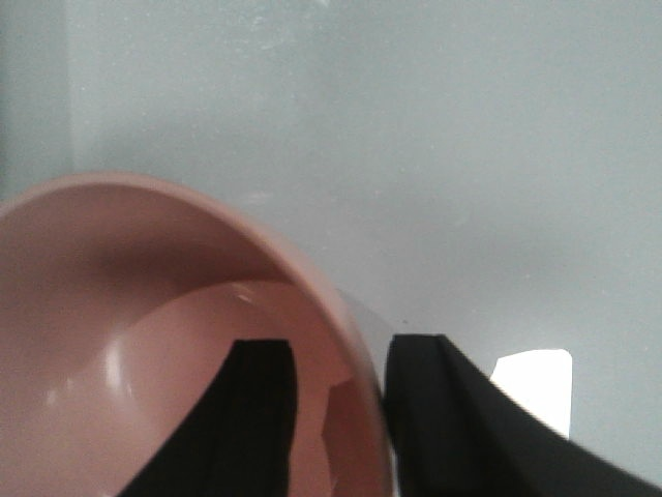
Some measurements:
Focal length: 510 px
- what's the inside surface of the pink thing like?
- it's smooth and plain, with a few shiny glare spots.
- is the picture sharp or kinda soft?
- kinda soft and a bit blurry
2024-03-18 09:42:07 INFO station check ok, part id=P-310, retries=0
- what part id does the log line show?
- the part id in the log is P-310.
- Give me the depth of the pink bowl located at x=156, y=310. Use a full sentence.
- The depth of the pink bowl located at x=156, y=310 is 0.163 meters.
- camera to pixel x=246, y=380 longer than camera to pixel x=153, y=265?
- No.
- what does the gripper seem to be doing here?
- grabbing a bowl by its rim
